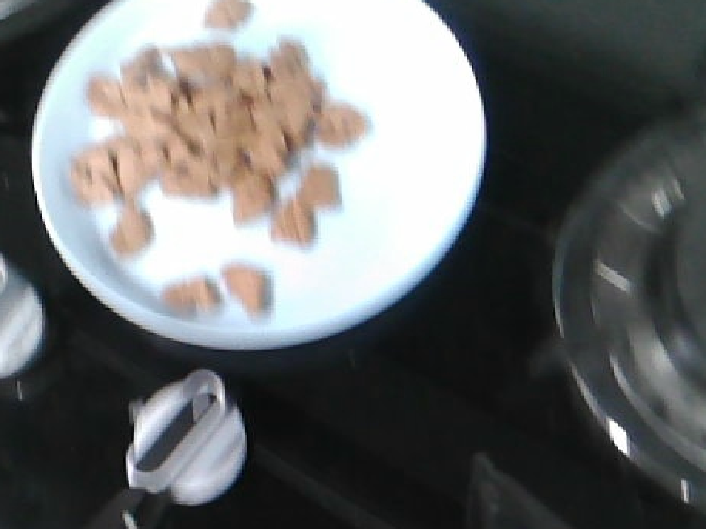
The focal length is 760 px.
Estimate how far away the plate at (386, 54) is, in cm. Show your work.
True span ≈ 18.3 cm
Edges: (33, 164), (481, 164)
Span in pixels = 481 − 33 = 448 px
Depth = focal length × true span ÷ span in pixels = 760 × 18.3 ÷ 448 = 31.0 cm
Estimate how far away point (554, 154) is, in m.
0.324
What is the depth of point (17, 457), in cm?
30.2
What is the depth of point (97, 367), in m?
0.311
